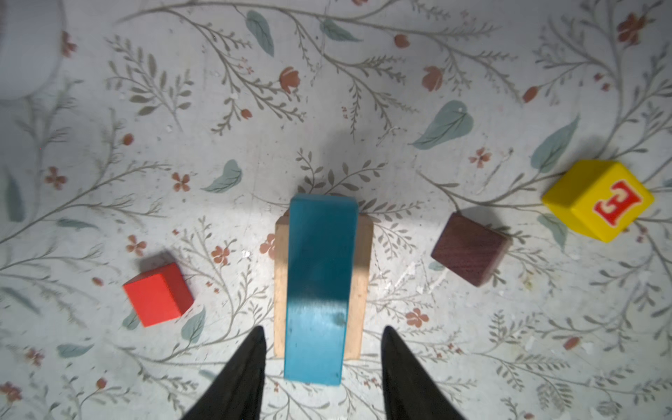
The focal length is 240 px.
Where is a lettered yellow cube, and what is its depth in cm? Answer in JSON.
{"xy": [597, 200], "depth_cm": 11.7}
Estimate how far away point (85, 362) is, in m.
0.183
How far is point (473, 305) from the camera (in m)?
0.153
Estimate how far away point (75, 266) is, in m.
0.165
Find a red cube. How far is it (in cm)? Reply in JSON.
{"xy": [158, 294], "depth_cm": 14.8}
